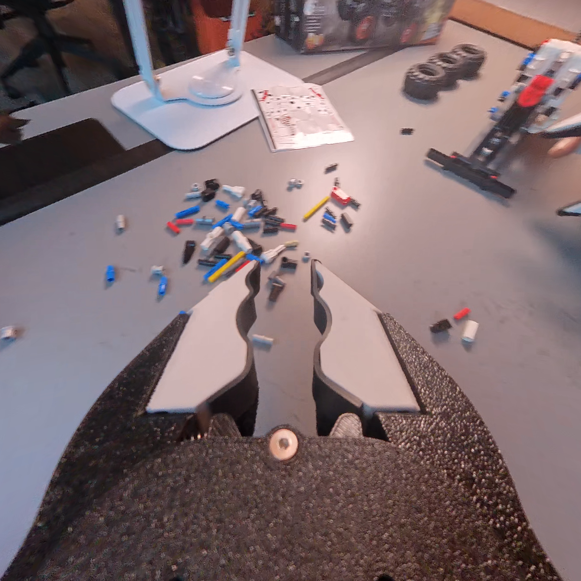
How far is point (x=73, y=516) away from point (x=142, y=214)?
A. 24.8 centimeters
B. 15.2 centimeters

A

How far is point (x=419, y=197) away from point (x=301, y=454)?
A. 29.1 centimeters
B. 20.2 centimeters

A

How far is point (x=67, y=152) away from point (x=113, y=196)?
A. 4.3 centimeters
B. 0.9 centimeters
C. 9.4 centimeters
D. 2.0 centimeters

C

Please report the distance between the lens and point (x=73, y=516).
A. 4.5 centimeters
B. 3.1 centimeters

A

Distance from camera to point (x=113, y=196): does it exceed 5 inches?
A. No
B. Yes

B

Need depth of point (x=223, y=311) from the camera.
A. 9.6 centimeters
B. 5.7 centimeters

A

